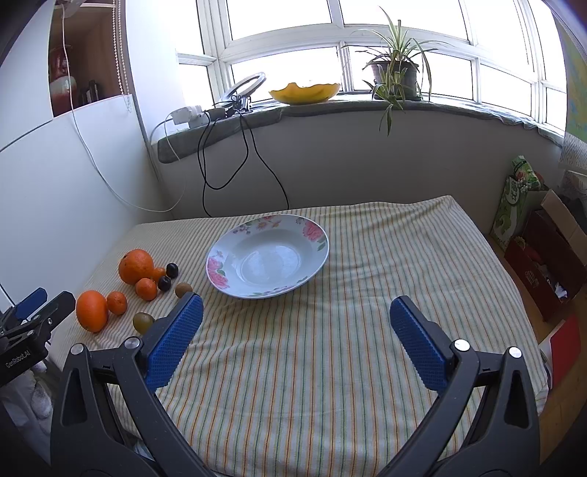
The vector from the yellow bowl near x=305, y=94 to the fruit group near x=136, y=266 has a length of 20.6 inches.
Straight-line distance, the potted plant near x=396, y=73 to point x=211, y=79: 44.2 inches.
The distance of point x=202, y=224 from the floral plate near x=316, y=239 is about 10.9 inches.
Point x=157, y=203 and point x=303, y=99 sit about 22.3 inches from each other.
The distance separating point x=108, y=289 and point x=214, y=403 is roughly 13.5 inches.
Along the camera's viewing axis, the fruit group near x=136, y=266 is 12.4 inches out.
The distance from the camera to the potted plant near x=396, y=73 comes out to 13.8 inches.
